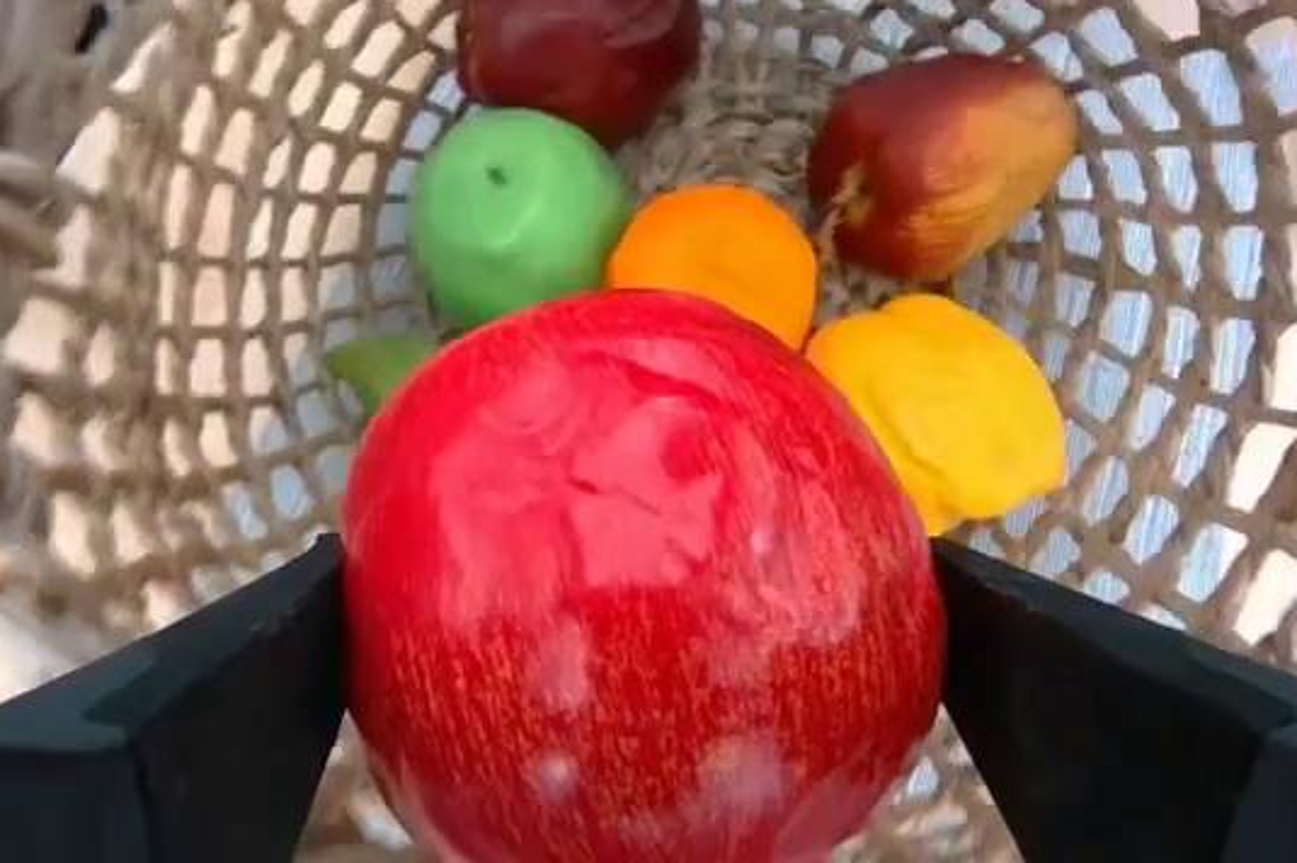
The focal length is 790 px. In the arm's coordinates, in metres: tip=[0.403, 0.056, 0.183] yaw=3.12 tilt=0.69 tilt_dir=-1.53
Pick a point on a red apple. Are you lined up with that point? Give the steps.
Red apple: pixel (638, 573)
Going straight down, the gripper lands at: (649, 564)
Gap right in the image ≈ -0.003 m
Gap up in the image ≈ -0.005 m
Image right, in the arm's axes = (cos(yaw), sin(yaw)) = (cos(3.12), sin(3.12)) = (-1.000, 0.022)
Image up, in the arm's axes = (-sin(yaw), cos(yaw)) = (-0.022, -1.000)
Move = gap right × image right + gap up × image up = -0.003 × (-1.000, 0.022) + (-0.005) × (-0.022, -1.000) = (0.003, 0.005) m
New position = tip + move = (0.403, 0.056) + (0.003, 0.005) = (0.406, 0.061) m
Length of the move = √(0.003² + 0.005²) = 0.006 m
Lined up (within 0.02 m)? 0.006 < 0.02, so yes
